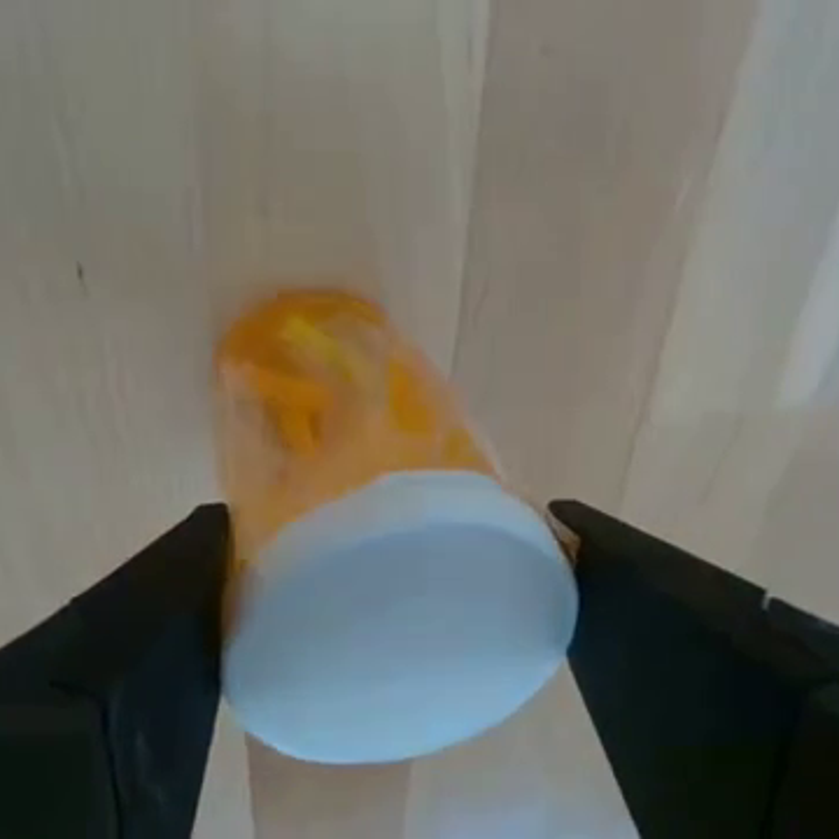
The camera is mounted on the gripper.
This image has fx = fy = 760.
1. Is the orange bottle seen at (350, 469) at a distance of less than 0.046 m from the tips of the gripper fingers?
yes
